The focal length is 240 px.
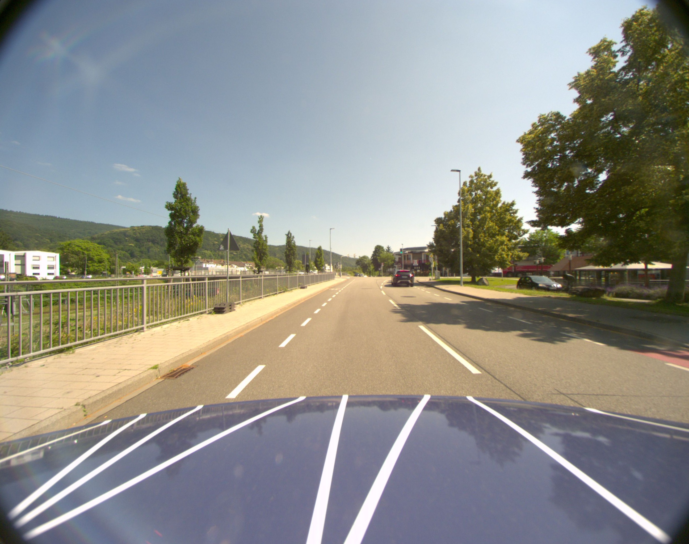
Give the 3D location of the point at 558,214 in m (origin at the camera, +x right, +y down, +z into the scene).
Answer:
(8.34, -2.35, 9.50)

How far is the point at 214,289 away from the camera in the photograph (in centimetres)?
884

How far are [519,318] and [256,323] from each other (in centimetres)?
878

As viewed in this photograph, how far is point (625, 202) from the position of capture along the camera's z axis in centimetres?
857

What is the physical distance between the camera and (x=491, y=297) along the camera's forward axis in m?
13.2

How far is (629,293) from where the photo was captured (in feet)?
49.3

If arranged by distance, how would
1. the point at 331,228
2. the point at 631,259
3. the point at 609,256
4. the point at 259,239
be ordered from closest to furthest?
the point at 631,259 → the point at 609,256 → the point at 259,239 → the point at 331,228

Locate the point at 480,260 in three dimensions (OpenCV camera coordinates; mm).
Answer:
(13138, -1343, 23583)

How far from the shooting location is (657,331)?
19.1 ft

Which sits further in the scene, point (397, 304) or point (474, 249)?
point (474, 249)

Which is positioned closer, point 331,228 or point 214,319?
point 214,319

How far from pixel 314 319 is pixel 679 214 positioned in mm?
11224

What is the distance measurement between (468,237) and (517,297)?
1128 cm

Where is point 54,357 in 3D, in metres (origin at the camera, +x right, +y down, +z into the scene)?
(-5.05, 1.42, 4.19)

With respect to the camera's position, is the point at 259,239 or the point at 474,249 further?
the point at 474,249

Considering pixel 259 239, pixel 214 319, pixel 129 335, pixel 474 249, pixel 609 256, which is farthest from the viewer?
pixel 474 249

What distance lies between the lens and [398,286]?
2409 cm

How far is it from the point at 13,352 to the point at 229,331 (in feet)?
11.6

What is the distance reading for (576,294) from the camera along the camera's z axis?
12.3 meters

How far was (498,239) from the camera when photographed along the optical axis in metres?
22.3

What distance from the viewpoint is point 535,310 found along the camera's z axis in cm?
923

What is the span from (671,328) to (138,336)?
13129 mm

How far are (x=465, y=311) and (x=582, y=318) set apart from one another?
3340 mm
